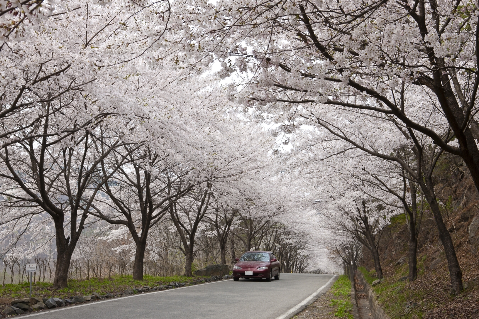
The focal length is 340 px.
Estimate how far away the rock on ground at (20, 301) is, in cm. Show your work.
Edges: (10, 302), (30, 300)
Actual size ≈ 38.3 cm
Apparent size = √((30 - 10)² + (302 - 300)²) = 20 px
Distance = focal length · actual size / apparent size = 340 · 38.3 / 20 = 651.1 cm
